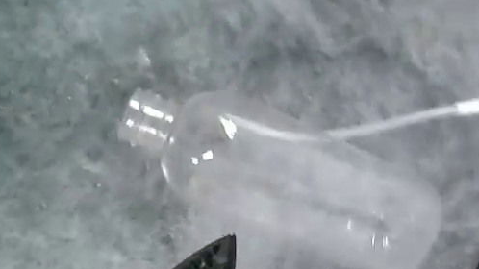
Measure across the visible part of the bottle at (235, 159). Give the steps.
Real size: about 13.8 cm
Endpoints: (126, 109), (428, 250)
Size in pixels = sqrt((428 - 126)^2 + (250 - 109)^2) = 333 px
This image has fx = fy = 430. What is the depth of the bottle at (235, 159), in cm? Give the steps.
Depth = focal length * real size / size in pixels = 430 * 13.8 / 333 = 17.8 cm
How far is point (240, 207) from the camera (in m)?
0.175
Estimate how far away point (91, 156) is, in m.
0.162
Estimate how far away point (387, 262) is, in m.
0.192
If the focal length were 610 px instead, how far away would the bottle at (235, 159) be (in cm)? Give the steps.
Depth = focal length * real size / size in pixels = 610 * 13.8 / 333 = 25.3 cm
